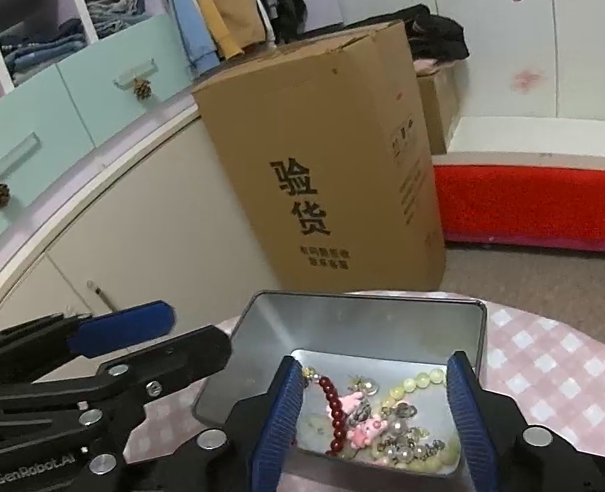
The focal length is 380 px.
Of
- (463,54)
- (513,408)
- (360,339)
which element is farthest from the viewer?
(463,54)

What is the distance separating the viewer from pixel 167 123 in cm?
93.2

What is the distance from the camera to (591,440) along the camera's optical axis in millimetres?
144

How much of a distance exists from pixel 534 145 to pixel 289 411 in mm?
1171

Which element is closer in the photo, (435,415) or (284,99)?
(435,415)

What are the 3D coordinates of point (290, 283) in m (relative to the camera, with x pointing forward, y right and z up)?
(1.198, -0.040, -0.117)

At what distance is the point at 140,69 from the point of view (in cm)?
84.5

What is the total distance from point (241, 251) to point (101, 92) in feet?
1.941

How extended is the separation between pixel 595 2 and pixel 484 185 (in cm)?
76.6

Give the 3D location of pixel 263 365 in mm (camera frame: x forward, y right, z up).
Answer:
(246, -28, -79)

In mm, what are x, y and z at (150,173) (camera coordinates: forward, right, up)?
(818, -355, 168)

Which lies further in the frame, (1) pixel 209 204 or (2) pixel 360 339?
(1) pixel 209 204

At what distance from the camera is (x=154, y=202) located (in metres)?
0.837

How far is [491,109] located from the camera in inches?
47.45

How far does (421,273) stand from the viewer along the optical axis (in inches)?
39.46

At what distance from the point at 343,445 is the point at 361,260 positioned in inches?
30.94

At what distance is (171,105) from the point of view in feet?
3.139

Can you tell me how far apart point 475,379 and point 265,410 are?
57mm

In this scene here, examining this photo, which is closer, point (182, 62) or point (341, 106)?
point (341, 106)

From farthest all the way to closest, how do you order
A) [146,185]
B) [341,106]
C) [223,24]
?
[223,24] → [146,185] → [341,106]

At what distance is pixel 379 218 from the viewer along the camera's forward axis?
85.7 centimetres

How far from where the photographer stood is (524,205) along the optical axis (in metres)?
1.006
